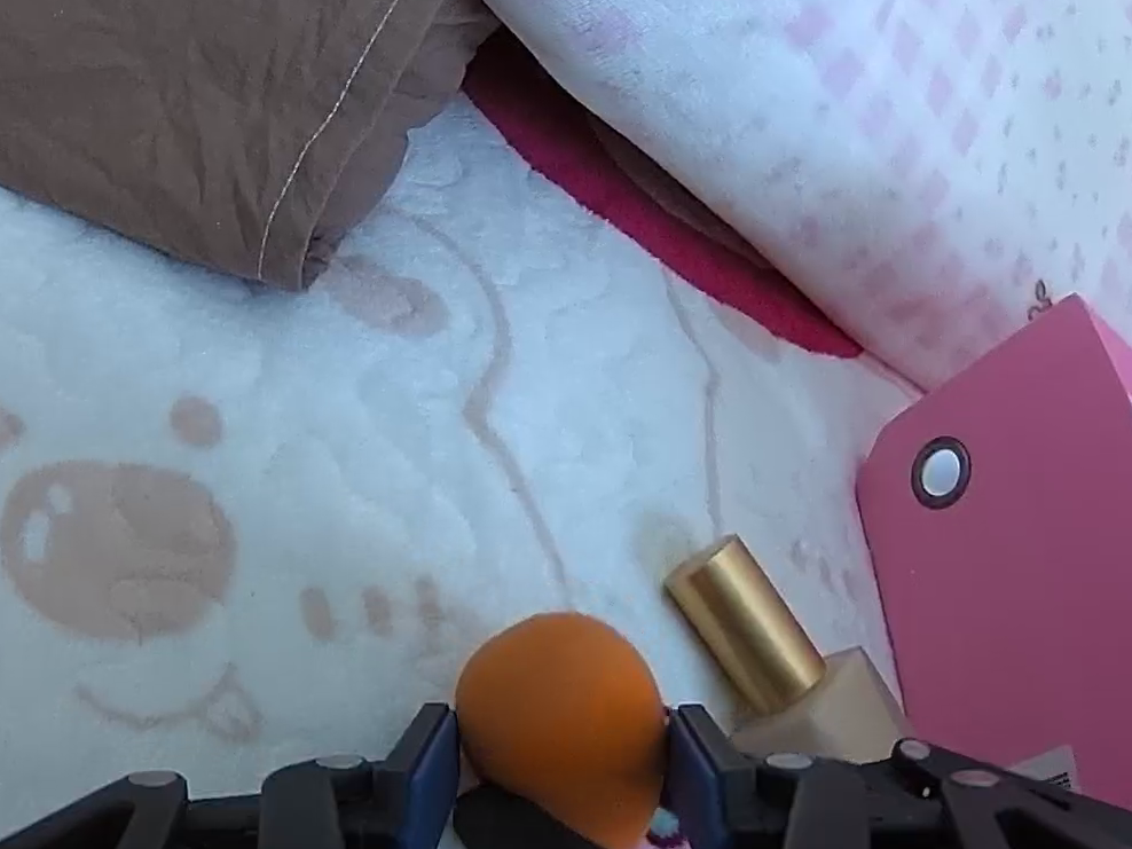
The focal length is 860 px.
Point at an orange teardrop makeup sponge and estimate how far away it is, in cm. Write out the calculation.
Position in the image: (563, 713)
Edge pixels: (526, 799), (620, 635)
Size in the image = √((620 - 526)² + (799 - 635)²) = 189 px
Physical size ≈ 3.3 cm
Distance = focal length · physical size / size in the image = 860 · 3.3 / 189 = 15.0 cm
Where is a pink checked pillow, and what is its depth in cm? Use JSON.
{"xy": [895, 71], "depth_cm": 22.9}
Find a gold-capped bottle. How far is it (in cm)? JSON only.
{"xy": [740, 633], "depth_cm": 21.5}
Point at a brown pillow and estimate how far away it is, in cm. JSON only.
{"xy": [36, 25], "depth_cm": 13.4}
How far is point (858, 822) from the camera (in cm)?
8.4
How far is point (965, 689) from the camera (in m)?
0.24
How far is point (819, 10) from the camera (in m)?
0.20
